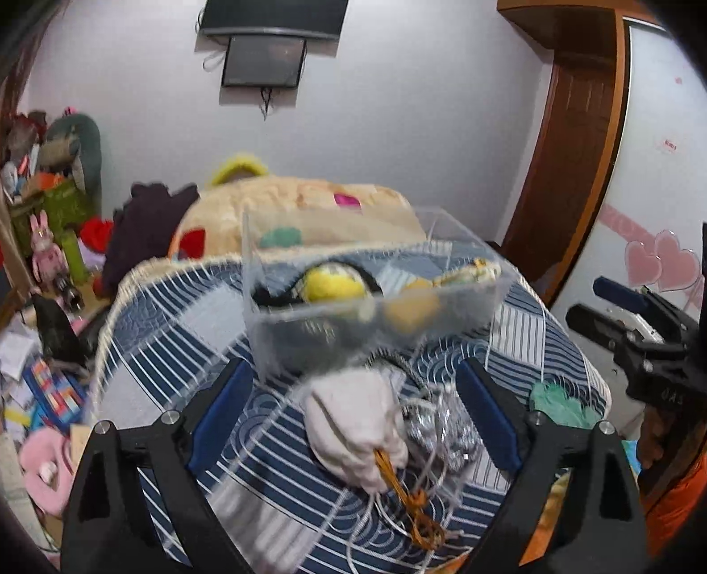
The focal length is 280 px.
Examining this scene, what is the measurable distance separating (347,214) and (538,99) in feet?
7.91

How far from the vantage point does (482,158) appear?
5.632 feet

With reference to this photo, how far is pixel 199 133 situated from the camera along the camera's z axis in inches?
43.53

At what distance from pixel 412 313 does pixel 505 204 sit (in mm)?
2363

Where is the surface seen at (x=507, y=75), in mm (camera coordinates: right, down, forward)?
(1130, -1553, 1317)

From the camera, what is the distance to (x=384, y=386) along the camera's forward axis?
15.1cm

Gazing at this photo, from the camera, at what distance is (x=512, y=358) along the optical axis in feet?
0.82

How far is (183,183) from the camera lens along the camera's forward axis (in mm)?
1229

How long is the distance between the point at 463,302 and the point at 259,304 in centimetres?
16.9

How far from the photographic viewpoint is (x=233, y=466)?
0.14m

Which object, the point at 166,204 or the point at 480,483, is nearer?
the point at 480,483

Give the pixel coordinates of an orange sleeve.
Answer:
[680,501]

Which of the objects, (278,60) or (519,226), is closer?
(278,60)

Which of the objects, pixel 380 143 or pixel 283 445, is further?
pixel 380 143

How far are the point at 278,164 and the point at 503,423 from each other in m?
1.56

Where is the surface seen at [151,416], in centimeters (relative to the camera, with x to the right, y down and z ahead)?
(-16.0, 10.3, 15.4)

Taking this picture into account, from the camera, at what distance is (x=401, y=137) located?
4.848 ft

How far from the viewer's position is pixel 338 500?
139 mm
